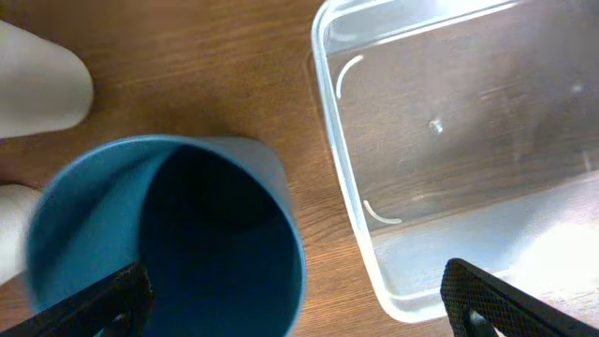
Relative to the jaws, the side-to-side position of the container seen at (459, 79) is 13.3 centimetres to the right.
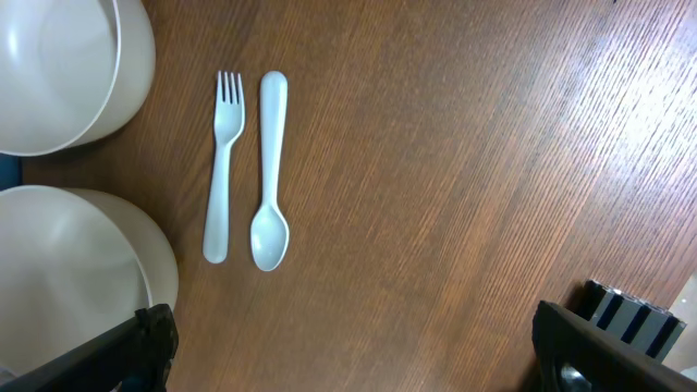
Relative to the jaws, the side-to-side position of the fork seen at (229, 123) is 9.7 centimetres to the left.
